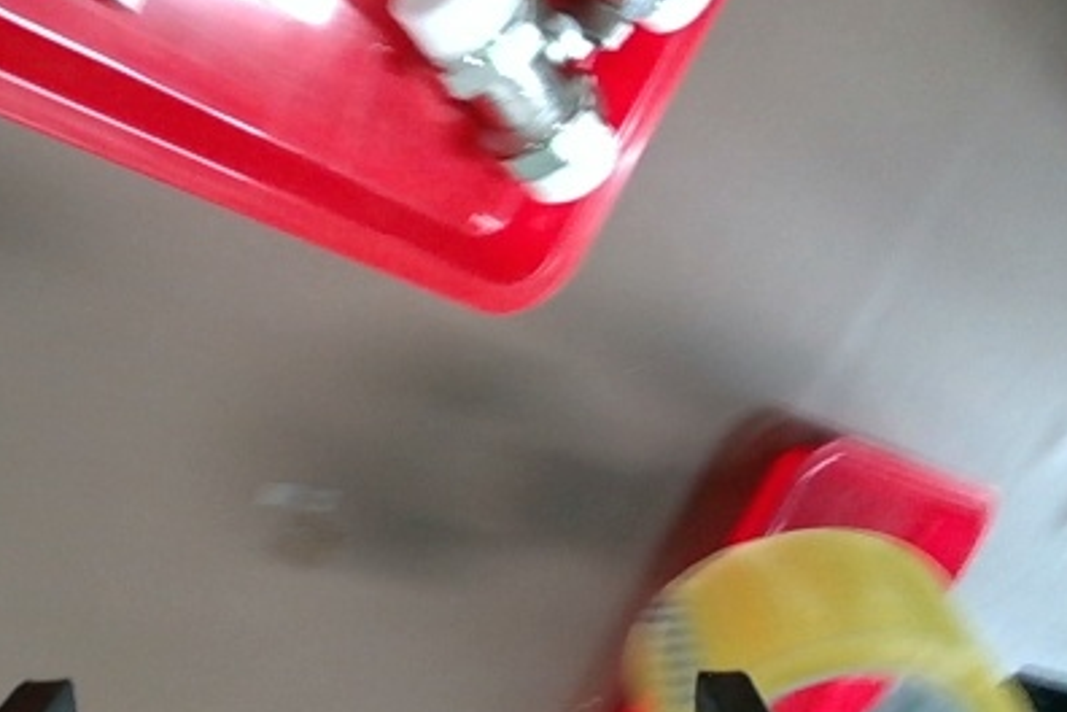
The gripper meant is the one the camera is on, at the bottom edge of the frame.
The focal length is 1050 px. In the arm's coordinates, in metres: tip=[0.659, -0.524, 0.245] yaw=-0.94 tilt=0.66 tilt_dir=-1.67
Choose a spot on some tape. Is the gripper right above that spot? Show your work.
Tape: pixel (801, 610)
Where the gripper would land: (56, 177)
Error right in the picture ≈ 0.159 m
Error up in the picture ≈ -0.109 m
Picture right, in the arm's axes = (cos(yaw), sin(yaw)) = (cos(-0.94), sin(-0.94)) = (0.590, -0.808)
Picture up, in the arm's axes = (-sin(yaw), cos(yaw)) = (0.808, 0.590)
Move = error right * picture right + error up * picture up = 0.159 * (0.590, -0.808) + (-0.109) * (0.808, 0.590) = (0.006, -0.193) m
Goal = tip + move = (0.659, -0.524) + (0.006, -0.193) = (0.665, -0.717) m
Distance to move = sqrt(0.006^2 + (-0.193)^2) = 0.193 m
Lined up (within 0.02 m)? 0.193 >= 0.02, so no
